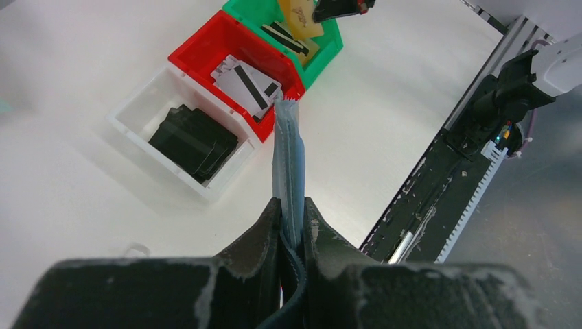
Operator: How far is the spot at pixel (559, 182) away from the spot at pixel (426, 156) in cm?
Robot: 28
Operator: Quick one: the spot at pixel (239, 172) nearer the lens than the spot at pixel (457, 67)? Answer yes or no.
Robot: Yes
Operator: Checking: how far is the spot at pixel (215, 44) from my camera right now in cm?
Robot: 49
Operator: What's the camera's distance to the spot at pixel (426, 156) in cm?
Robot: 55
Operator: From where this photo was taken, how far away is the spot at pixel (393, 184) in cm?
Robot: 52
Operator: The spot at pixel (495, 192) — depth in cm?
Robot: 55
